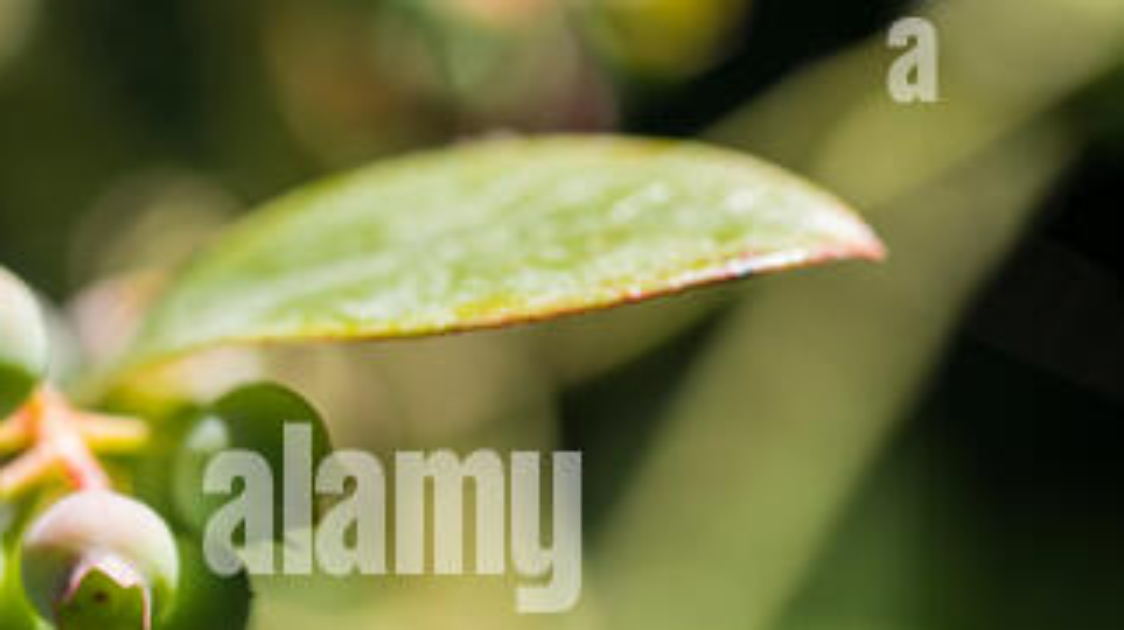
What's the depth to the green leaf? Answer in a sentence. The green leaf is at a depth of 0.140 m.
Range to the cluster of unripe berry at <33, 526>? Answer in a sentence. The depth at the cluster of unripe berry at <33, 526> is 0.136 m.
